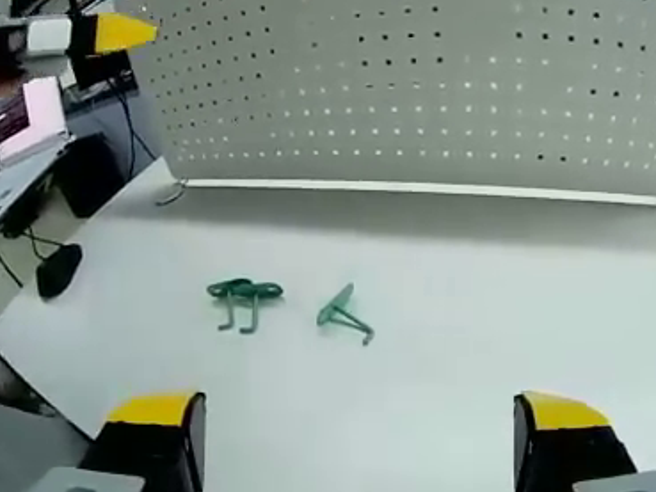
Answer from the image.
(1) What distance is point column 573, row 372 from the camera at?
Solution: Approx. 211 millimeters
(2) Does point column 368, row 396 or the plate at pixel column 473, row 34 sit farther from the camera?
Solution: The plate at pixel column 473, row 34
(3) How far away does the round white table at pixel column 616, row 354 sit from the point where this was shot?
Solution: Approx. 207 millimeters
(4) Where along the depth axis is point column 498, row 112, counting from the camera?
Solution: Approx. 326 millimeters
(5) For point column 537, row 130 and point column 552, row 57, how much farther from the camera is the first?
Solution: Approx. 53 millimeters
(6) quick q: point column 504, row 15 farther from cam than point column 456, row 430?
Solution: Yes
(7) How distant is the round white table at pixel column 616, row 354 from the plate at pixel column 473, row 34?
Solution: Approx. 298 millimeters
